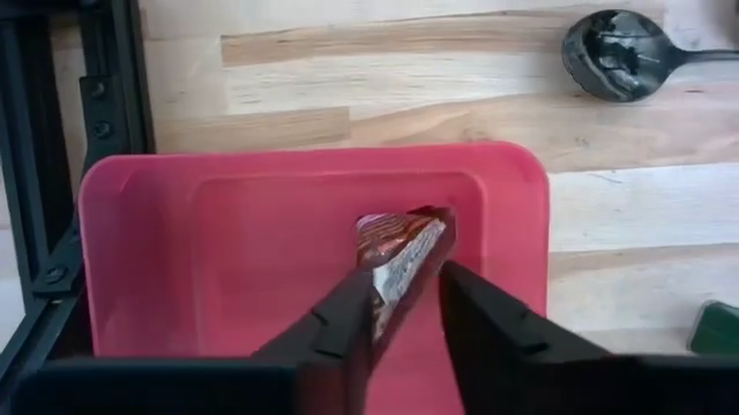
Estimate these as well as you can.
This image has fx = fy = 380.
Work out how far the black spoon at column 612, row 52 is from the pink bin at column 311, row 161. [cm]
Estimated: 15.5 centimetres.

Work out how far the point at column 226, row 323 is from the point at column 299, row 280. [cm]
Estimated: 5.1 centimetres.

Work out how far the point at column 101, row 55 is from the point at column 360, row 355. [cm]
Estimated: 20.8 centimetres.

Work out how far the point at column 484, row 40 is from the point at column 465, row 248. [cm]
Estimated: 11.2 centimetres.

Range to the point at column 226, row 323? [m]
The camera is 0.221 metres from the point at column 226, row 323.

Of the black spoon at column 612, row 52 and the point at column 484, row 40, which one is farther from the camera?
Looks like the point at column 484, row 40.

